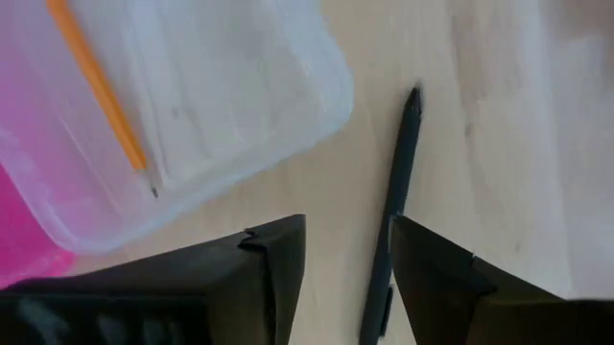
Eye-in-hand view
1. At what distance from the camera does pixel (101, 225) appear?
The depth is 15.6 cm.
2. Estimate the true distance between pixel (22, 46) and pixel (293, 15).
Roughly 12.9 cm in a straight line.
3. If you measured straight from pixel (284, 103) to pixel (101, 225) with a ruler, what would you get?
Just about 11.1 cm.
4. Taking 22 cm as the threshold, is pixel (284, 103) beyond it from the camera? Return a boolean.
false
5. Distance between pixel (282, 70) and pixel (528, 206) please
Just about 14.7 cm.
